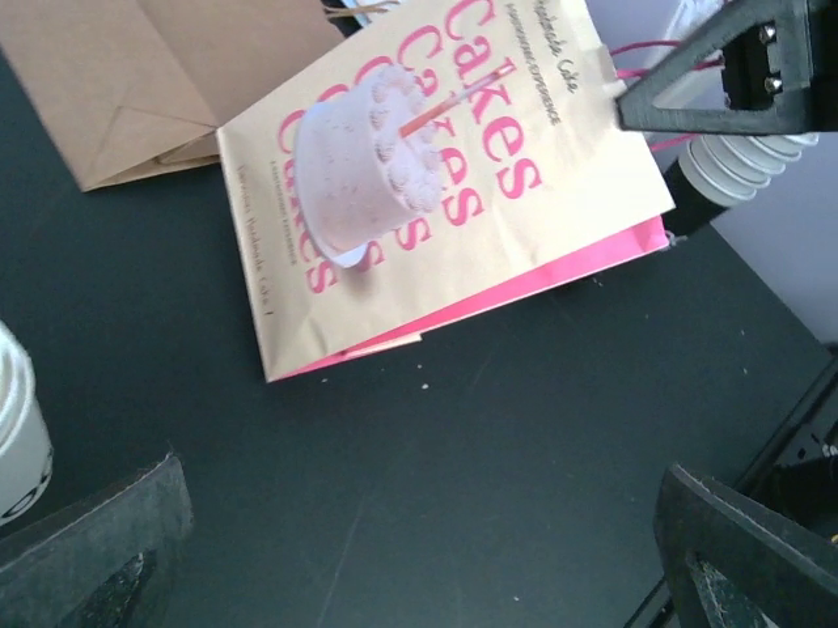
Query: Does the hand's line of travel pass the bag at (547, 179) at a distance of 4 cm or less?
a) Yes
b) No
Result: b)
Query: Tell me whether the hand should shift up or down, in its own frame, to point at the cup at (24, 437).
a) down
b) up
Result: a)
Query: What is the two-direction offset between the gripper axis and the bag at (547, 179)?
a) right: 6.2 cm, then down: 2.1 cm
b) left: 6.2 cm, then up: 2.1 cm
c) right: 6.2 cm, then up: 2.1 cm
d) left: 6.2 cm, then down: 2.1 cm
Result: c)
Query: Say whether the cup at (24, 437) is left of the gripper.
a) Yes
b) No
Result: a)
